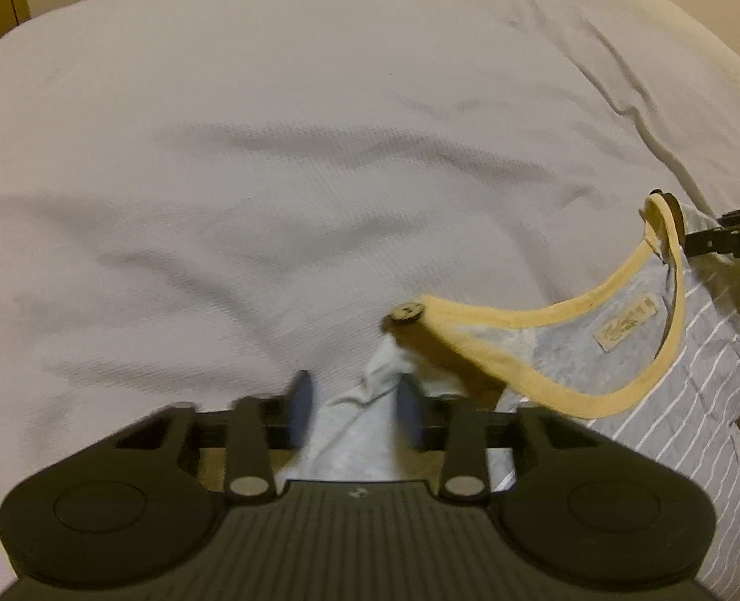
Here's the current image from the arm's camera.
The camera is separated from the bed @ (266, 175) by 18.2 cm.
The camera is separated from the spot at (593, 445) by 7.2 cm.
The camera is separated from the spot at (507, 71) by 29.6 cm.
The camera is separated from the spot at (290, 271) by 16.5 cm.
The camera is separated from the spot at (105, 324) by 13.1 cm.
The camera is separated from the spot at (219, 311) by 14.9 cm.
